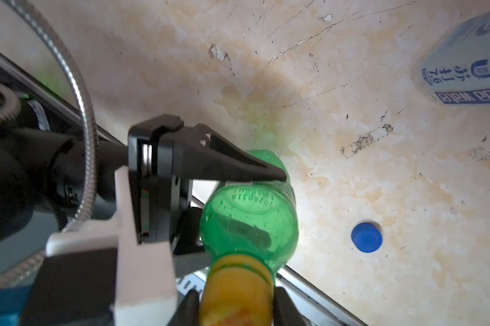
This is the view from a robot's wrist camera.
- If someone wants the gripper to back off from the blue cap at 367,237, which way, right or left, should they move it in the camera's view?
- Left.
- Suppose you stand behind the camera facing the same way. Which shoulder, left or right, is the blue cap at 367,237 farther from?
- Left.
